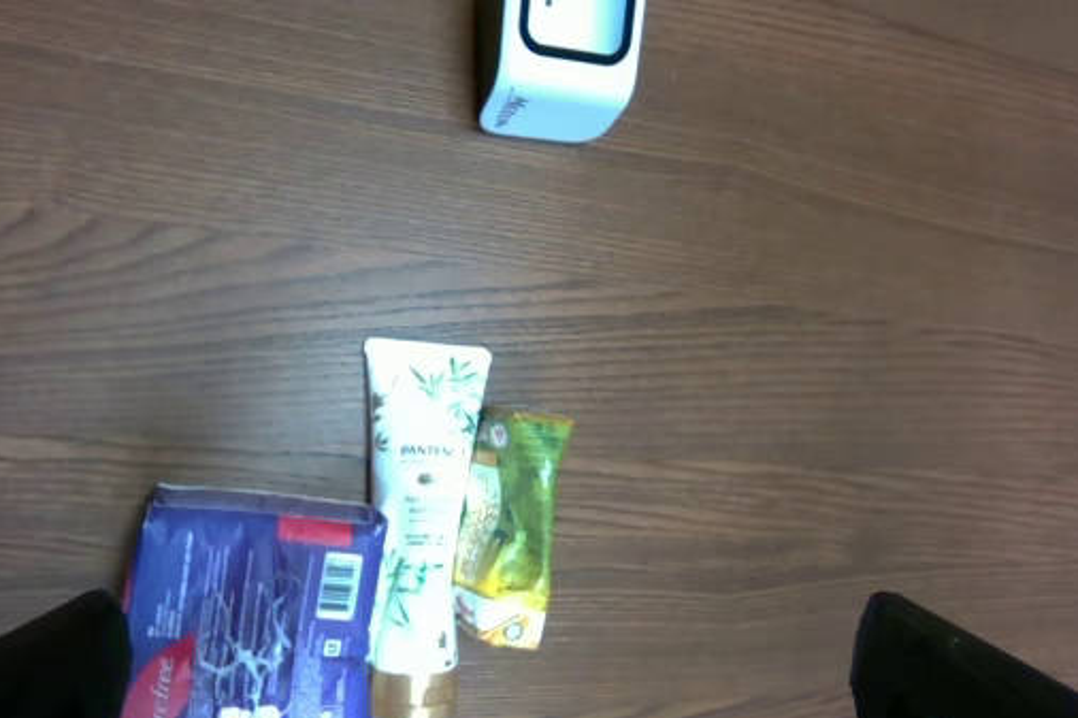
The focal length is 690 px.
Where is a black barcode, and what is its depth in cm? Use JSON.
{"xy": [341, 572], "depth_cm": 35.1}
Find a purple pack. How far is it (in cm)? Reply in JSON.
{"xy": [252, 582], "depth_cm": 33.5}
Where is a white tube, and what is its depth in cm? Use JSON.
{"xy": [427, 376], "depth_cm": 41.2}
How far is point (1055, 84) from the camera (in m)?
0.630
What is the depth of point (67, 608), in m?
0.085
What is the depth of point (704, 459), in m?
0.486
